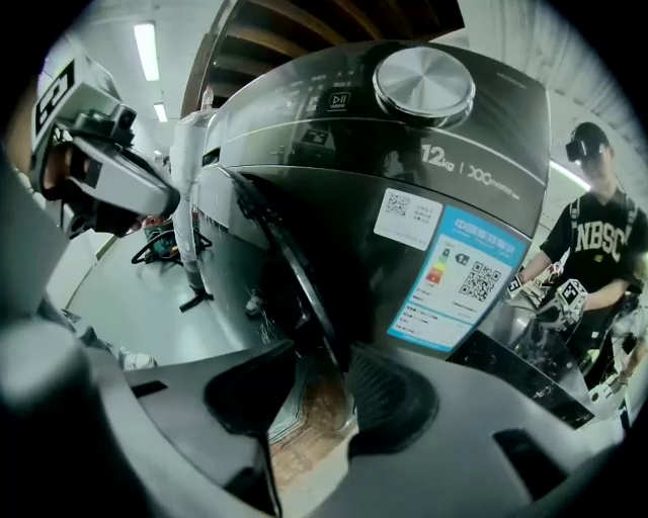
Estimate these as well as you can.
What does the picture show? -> A dark appliance with a silver knob and stuck-on labels sits close behind a gripper's jaws, while a person in a black shirt and headset stands at the right.
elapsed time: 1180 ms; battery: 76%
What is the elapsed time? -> The elapsed time is 1180 ms.
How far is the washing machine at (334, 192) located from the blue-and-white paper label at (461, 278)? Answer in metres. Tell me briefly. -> About 0.108 m, straight-line.
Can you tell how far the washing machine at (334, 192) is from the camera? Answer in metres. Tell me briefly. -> It's about 0.110 m away.
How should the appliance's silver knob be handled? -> Grip it lightly around its rim and turn it gently, without pulling on it.
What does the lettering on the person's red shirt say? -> The shirt is black; it says NBSC.
